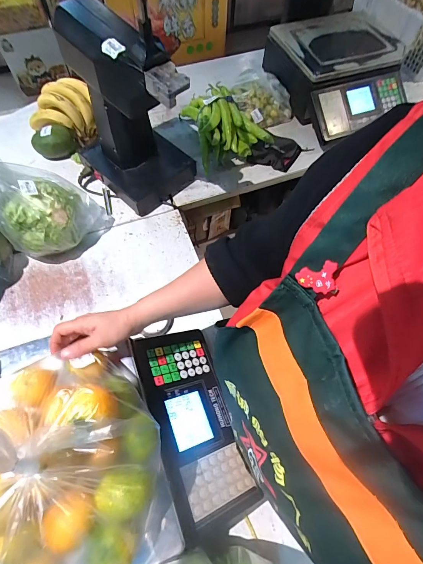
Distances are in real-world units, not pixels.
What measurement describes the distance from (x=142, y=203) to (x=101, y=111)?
225 mm

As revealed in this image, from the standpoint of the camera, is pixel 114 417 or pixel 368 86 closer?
pixel 114 417

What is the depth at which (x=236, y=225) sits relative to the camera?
1.220 metres

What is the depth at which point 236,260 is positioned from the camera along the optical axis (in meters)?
0.437

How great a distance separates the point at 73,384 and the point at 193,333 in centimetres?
26.2

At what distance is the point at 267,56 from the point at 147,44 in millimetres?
506

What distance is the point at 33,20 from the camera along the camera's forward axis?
5.636 ft

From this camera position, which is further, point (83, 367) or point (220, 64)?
point (220, 64)

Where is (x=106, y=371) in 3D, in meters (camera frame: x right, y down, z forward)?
(-0.150, 0.128, 0.438)

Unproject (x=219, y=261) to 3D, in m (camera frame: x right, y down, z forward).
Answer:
(0.012, -0.030, 0.452)

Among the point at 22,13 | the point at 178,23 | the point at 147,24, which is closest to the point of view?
the point at 147,24

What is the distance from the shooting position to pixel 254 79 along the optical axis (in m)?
0.945

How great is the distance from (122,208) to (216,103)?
0.396m

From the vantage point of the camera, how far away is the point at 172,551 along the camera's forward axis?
40.2 centimetres

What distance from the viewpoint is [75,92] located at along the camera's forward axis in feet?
2.757

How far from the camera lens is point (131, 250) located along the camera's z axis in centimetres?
78.2

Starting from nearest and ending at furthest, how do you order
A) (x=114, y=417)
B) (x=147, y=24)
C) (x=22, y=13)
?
(x=114, y=417)
(x=147, y=24)
(x=22, y=13)

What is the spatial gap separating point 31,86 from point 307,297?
2755 mm

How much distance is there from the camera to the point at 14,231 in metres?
0.651

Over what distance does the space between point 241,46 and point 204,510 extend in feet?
6.870

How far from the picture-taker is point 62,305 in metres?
0.704

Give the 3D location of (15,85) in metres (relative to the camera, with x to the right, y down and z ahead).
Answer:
(-1.390, -1.392, 2.188)

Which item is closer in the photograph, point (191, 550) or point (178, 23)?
point (191, 550)
